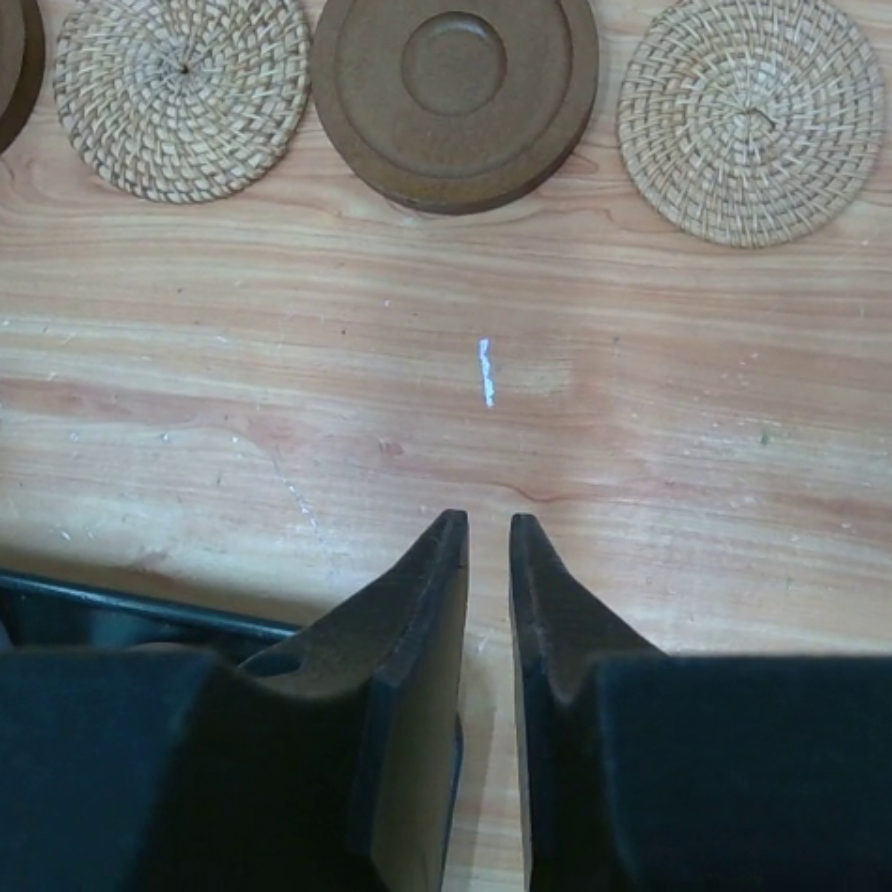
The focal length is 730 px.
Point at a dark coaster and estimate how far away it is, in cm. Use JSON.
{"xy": [455, 94], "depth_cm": 27.6}
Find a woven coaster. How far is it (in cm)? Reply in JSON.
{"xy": [752, 98], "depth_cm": 26.9}
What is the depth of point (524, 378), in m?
0.280
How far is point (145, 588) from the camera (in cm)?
29.3
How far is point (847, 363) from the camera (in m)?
0.270
